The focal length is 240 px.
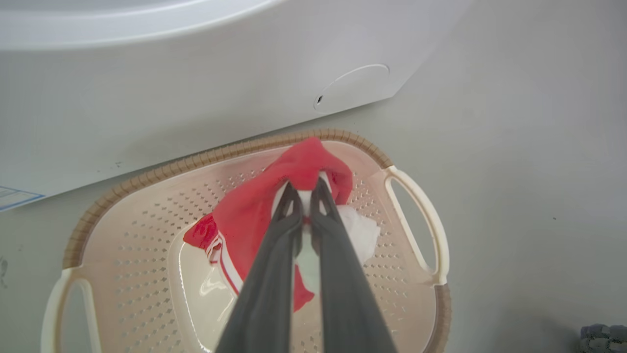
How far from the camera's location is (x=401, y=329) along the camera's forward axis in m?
0.24

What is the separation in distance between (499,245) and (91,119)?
1.877 feet

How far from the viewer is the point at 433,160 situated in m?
0.42

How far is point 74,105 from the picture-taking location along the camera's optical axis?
0.20 metres

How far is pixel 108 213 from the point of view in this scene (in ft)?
0.65

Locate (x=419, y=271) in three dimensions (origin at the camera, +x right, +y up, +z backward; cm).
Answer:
(11.3, -10.6, -25.2)

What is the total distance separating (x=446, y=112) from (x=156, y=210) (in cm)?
49.1

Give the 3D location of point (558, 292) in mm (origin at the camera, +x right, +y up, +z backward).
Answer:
(416, -205, -384)

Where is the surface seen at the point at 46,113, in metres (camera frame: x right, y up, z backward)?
(-0.222, 0.048, -0.193)

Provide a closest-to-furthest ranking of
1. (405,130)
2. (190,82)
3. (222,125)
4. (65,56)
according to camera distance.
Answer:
(65,56) → (190,82) → (222,125) → (405,130)

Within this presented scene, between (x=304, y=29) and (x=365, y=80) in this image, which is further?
(x=365, y=80)

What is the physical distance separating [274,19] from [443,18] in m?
0.18

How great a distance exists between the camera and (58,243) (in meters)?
0.32

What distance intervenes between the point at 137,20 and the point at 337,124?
0.30m

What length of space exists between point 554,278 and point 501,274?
0.346ft

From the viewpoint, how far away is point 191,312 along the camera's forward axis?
0.976 ft

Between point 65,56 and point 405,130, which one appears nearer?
point 65,56

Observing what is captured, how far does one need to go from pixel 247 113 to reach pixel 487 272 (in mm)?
437

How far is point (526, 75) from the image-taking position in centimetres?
51.3

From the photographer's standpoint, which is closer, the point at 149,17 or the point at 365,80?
the point at 149,17

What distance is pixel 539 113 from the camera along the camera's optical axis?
483 millimetres

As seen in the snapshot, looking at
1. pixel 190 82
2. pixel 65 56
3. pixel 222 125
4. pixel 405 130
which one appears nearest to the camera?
pixel 65 56

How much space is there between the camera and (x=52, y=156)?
0.816ft
